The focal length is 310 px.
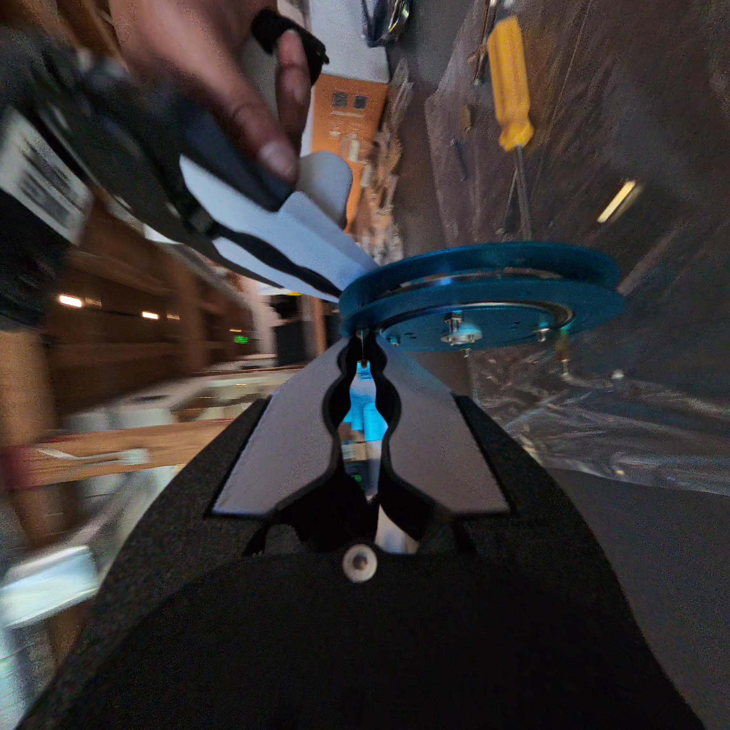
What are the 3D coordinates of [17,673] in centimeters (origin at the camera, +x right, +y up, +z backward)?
(-228.1, -202.1, -200.9)

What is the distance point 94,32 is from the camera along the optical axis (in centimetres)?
414.0

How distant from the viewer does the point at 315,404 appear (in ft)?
0.299

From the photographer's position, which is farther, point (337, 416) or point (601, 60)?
point (601, 60)

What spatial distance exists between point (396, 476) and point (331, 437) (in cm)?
2.0

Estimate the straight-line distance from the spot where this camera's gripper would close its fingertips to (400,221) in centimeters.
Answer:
26.4

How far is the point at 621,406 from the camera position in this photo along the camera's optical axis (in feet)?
0.465

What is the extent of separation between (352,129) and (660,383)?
44.0cm

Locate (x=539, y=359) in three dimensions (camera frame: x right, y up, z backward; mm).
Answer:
(105, 3, -184)

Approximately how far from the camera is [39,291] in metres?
0.128

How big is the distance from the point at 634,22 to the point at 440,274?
13.7 centimetres

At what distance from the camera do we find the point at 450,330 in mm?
135

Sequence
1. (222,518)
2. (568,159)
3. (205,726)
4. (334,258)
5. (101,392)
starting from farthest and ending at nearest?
(101,392), (568,159), (334,258), (222,518), (205,726)

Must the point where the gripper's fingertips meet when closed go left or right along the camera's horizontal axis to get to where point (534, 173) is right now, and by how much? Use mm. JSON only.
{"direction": "right", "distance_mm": 99}

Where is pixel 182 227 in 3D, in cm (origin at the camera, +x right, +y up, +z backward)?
(-9.5, 7.1, -15.9)

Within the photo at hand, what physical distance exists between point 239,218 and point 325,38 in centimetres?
36.9

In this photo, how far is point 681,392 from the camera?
12.0cm

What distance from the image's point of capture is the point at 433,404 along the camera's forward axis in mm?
92

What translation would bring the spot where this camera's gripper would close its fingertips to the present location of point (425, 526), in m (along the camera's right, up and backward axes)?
(0.014, -0.051, 0.084)

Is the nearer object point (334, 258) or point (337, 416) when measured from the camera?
point (337, 416)

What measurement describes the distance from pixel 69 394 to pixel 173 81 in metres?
4.738

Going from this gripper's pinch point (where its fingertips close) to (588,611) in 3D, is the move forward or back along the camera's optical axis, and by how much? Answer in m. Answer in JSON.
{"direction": "back", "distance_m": 0.103}

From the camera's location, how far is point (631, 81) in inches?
5.06

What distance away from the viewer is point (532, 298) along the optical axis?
107mm

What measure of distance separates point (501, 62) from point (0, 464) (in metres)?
3.430

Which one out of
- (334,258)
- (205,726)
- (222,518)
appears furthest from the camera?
(334,258)

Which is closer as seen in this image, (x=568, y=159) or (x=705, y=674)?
(x=705, y=674)
